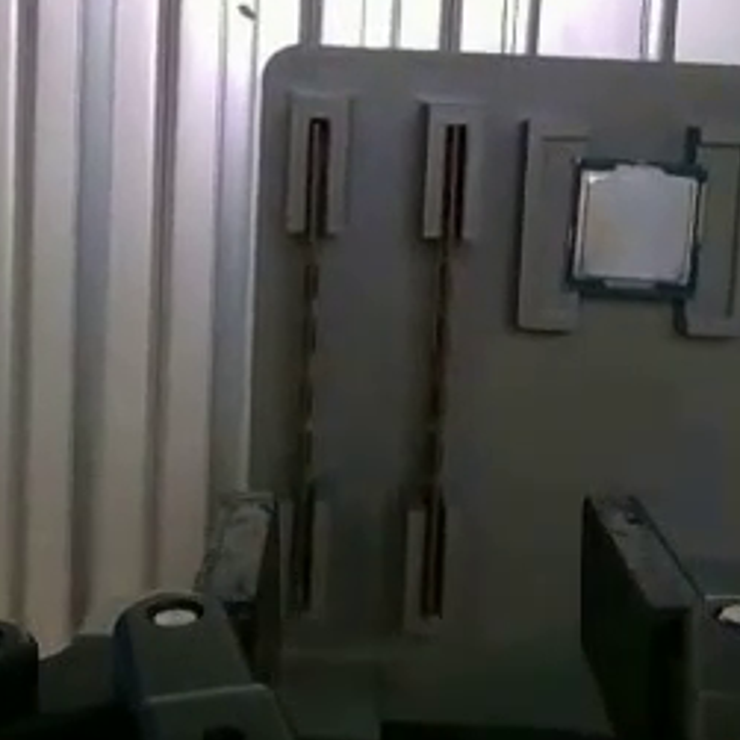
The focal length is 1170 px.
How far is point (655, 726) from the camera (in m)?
0.115
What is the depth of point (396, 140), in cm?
32.3
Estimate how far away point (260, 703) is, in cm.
9.3
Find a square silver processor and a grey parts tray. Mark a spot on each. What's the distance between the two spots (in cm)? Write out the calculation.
Square silver processor: pixel (635, 210), depth ~ 31.7 cm
Grey parts tray: pixel (458, 384), depth ~ 33.1 cm
Difference across the image ~ 6.8 cm
Depth difference = 33.1 - 31.7 = 1.4 cm
Total distance = sqrt(difference across the image**2 + depth difference**2) = sqrt(6.8**2 + 1.4**2) = 6.9 cm
